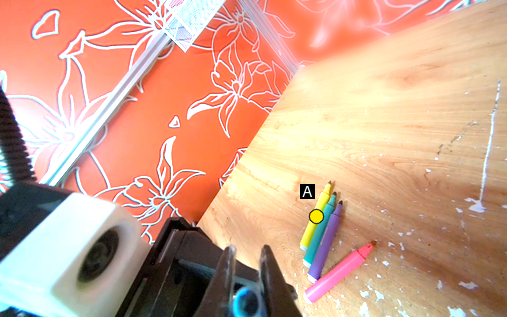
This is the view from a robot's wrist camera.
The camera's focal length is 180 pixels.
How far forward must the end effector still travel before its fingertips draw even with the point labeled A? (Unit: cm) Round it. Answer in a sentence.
Along where the gripper points, the separation between its tips and the point labeled A is 16 centimeters.
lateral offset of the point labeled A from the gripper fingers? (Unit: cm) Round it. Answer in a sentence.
In the left-right direction, the point labeled A is displaced from the claw by 12 centimeters to the right.
